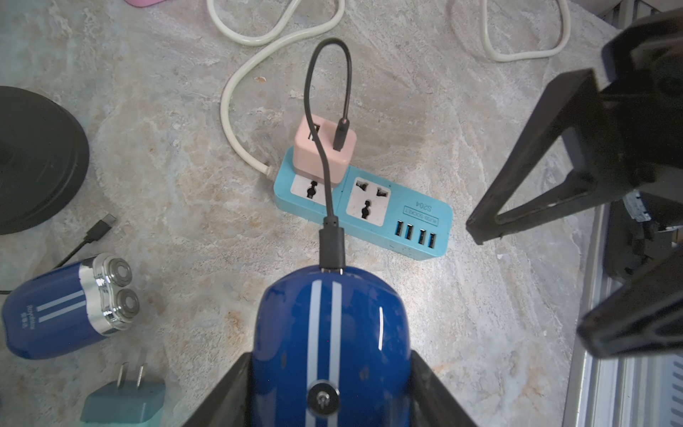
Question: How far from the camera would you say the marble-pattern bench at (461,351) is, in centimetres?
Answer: about 22.3cm

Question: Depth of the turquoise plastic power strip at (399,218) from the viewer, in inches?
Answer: about 8.1in

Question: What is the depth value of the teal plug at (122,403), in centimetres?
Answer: about 15.5cm

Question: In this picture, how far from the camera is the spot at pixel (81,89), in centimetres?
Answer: about 20.9cm

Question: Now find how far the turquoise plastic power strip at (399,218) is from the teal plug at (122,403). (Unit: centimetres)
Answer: about 23.2cm

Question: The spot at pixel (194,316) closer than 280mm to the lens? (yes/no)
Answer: yes

